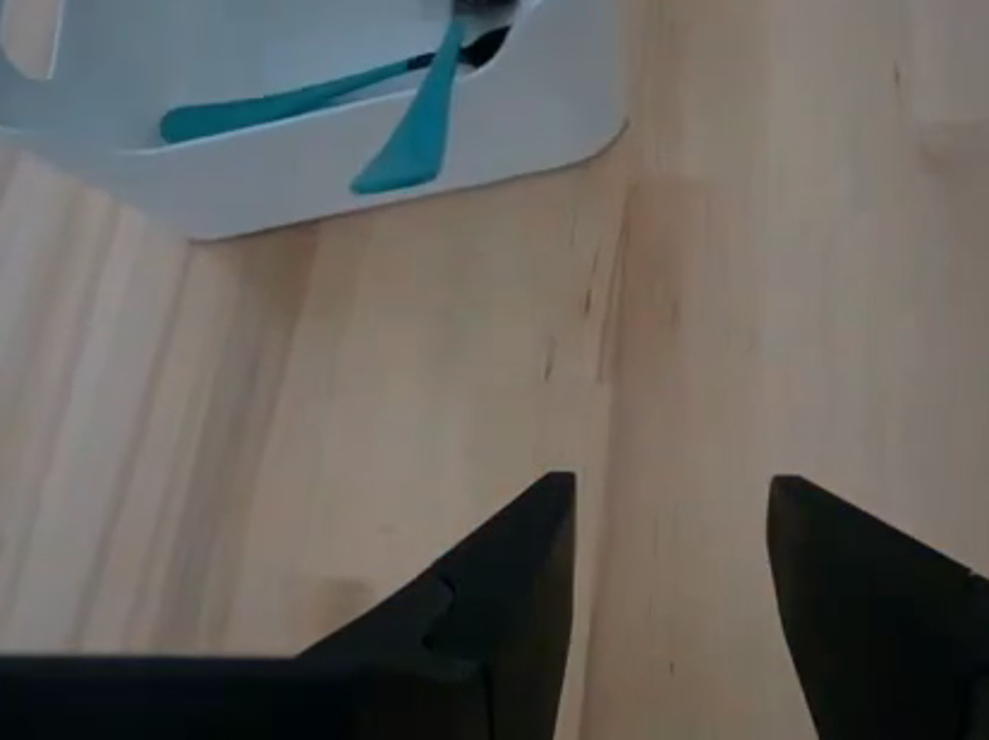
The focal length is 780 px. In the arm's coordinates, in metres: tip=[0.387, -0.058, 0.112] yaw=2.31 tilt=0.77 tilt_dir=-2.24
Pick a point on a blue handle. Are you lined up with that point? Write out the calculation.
Blue handle: at (408, 161)
Going straight down, the gripper lands at: (718, 613)
Offset right in the image: about -0.083 m
Offset up in the image: about 0.129 m
Image right, in the arm's axes = (cos(yaw), sin(yaw)) = (cos(2.31), sin(2.31)) = (-0.674, 0.739)
Image up, in the arm's axes = (-sin(yaw), cos(yaw)) = (-0.739, -0.674)
Move = offset right * image right + offset up * image up = -0.083 * (-0.674, 0.739) + 0.129 * (-0.739, -0.674) = (-0.039, -0.148) m
New position = tip + move = (0.387, -0.058) + (-0.039, -0.148) = (0.348, -0.206) m
Length of the move = sqrt((-0.039)^2 + (-0.148)^2) = 0.153 m
Lined up (within 0.02 m)? 0.153 >= 0.02, so no
